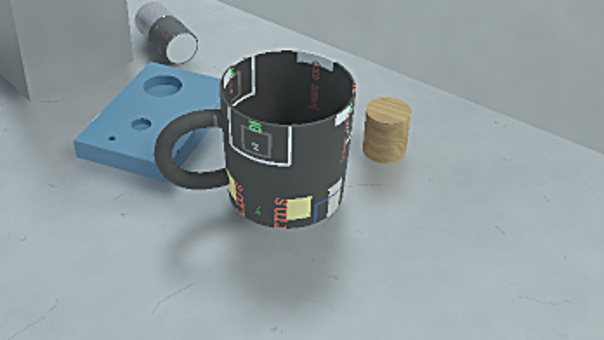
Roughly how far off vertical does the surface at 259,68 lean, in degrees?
1
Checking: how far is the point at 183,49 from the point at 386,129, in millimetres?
172
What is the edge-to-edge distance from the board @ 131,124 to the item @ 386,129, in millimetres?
96
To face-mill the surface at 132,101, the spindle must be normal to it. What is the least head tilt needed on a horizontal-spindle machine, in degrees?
90
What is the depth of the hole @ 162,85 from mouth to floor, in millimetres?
8
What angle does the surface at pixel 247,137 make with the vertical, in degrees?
2
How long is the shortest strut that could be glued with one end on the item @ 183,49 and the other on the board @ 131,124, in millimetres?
13
